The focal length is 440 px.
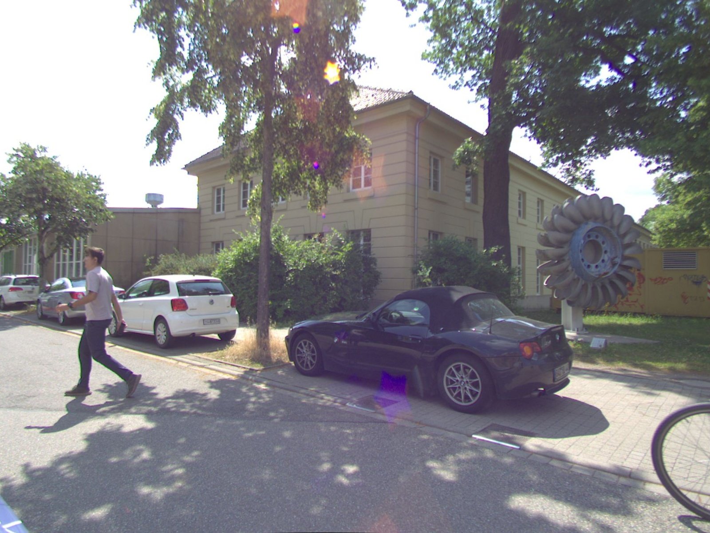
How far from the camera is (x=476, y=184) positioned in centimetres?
2158

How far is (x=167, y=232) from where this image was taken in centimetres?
2438

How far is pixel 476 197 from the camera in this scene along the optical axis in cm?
2155

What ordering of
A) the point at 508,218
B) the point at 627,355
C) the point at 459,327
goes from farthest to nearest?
the point at 508,218 > the point at 627,355 > the point at 459,327

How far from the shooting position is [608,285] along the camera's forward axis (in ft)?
32.8

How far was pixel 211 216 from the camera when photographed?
82.5 ft

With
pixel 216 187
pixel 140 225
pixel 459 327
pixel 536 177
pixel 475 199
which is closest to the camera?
pixel 459 327

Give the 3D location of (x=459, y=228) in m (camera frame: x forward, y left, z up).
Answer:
(19.96, -4.58, 1.65)

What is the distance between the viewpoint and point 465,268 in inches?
508

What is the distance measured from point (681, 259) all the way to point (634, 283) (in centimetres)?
910

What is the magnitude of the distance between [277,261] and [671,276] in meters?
14.7

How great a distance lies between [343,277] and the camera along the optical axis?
14076 mm

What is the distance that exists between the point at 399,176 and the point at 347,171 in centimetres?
836

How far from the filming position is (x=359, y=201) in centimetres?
1803

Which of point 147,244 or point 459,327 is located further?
point 147,244

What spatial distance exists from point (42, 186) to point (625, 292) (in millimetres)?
18296

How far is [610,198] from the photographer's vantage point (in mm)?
9892

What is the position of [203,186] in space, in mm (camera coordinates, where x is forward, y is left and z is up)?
(25737, 9039, 4595)

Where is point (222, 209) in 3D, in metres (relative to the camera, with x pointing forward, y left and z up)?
(24.93, 7.64, 3.18)

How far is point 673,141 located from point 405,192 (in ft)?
27.2

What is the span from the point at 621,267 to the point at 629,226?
878mm

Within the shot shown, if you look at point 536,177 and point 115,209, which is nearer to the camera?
point 115,209
